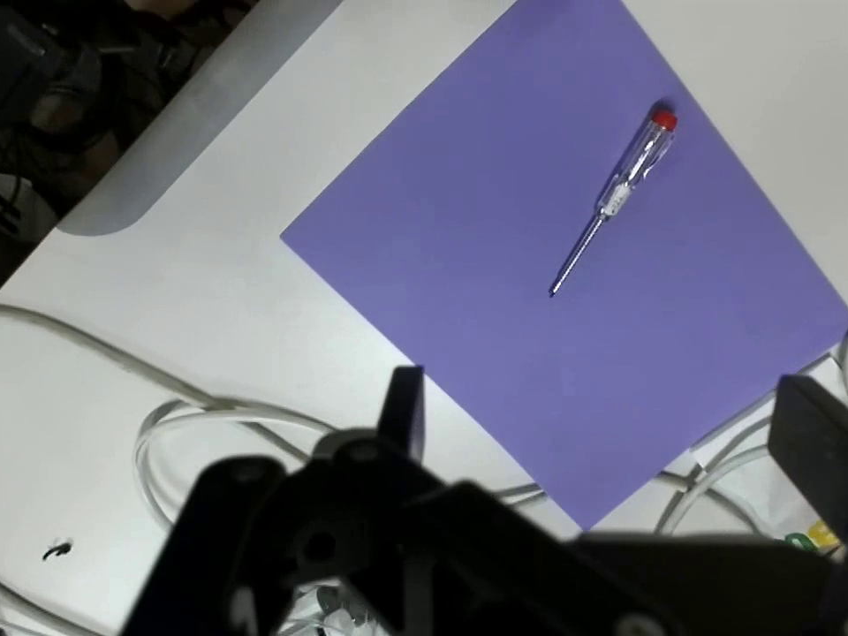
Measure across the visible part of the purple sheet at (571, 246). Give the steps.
Actual size ≈ 32.5 cm
Endpoints: (424, 92), (732, 414)
Size in the image = √((732 − 424)² + (414 − 92)²) = 446 px
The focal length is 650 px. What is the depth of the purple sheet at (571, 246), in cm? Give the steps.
Depth = focal length × actual size / size in the image = 650 × 32.5 / 446 = 47.4 cm
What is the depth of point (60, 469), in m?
0.522
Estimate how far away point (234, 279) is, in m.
0.454
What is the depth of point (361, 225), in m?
0.437
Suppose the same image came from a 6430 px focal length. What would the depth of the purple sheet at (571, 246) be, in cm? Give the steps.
Depth = focal length × actual size / size in the image = 6430 × 32.5 / 446 = 468.6 cm
